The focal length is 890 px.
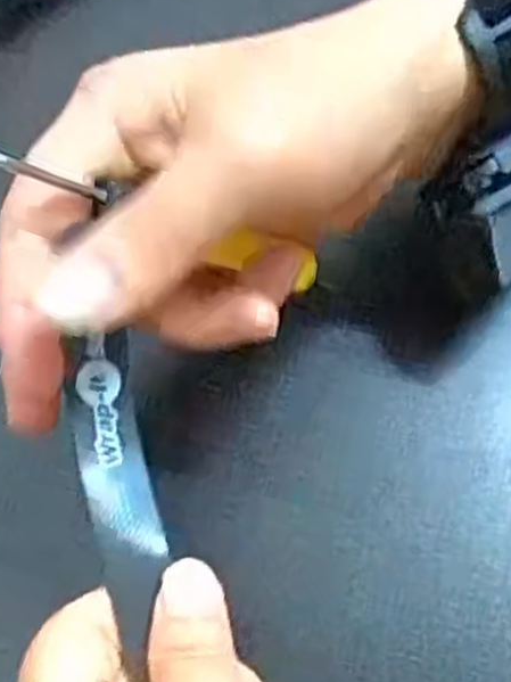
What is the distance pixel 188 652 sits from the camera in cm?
22.7

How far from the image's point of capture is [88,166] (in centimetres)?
25.1

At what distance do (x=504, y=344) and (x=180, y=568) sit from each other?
6.18 inches

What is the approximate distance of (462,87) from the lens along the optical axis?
26.9cm

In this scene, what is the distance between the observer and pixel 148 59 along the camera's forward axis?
251 millimetres

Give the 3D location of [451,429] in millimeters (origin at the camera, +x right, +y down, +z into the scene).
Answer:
(75, 34, 338)

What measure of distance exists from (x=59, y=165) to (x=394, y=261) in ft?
0.415

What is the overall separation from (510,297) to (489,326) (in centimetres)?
1.2

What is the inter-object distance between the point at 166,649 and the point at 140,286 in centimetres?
9.4

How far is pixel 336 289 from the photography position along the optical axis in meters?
0.329

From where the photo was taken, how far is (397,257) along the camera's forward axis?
1.066 ft

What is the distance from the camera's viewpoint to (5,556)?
0.314 metres

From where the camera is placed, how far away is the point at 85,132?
25.0 cm

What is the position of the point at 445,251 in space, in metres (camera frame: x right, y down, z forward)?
(0.067, -0.030, 0.324)

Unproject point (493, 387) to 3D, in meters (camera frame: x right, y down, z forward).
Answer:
(0.090, 0.018, 0.337)

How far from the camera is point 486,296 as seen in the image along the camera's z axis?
33.1 centimetres
